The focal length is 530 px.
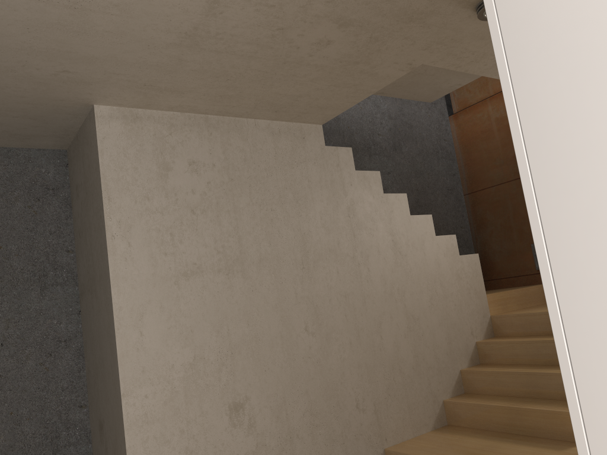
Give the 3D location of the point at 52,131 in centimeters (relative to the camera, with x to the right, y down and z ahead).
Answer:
(-155, -59, 324)

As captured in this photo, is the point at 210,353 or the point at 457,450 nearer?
the point at 210,353

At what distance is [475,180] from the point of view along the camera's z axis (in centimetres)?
576

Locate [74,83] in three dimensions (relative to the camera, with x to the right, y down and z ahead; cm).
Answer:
(-116, -73, 267)

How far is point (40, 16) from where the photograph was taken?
2078mm

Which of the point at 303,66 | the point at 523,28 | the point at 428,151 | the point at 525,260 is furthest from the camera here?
the point at 428,151

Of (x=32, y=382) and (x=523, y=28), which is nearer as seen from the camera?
(x=523, y=28)

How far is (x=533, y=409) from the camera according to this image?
3.38 m

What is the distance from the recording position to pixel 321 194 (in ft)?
12.2

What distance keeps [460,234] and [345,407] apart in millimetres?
2875

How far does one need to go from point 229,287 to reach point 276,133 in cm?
113

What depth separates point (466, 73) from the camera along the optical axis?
4079 mm

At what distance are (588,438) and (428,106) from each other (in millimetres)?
5365

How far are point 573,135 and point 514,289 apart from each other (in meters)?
4.29

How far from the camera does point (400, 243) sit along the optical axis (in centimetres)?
407

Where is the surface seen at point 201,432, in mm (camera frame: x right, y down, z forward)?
(-565, 1142, 2922)

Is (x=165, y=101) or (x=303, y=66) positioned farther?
(x=165, y=101)

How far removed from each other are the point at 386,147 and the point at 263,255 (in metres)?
2.47

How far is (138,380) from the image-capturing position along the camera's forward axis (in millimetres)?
2790

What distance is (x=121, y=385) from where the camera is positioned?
8.98 feet

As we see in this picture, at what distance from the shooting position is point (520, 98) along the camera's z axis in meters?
0.92

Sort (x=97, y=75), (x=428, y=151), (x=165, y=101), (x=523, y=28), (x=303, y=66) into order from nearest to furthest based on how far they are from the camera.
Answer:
(x=523, y=28)
(x=97, y=75)
(x=303, y=66)
(x=165, y=101)
(x=428, y=151)

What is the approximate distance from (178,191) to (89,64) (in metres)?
0.88
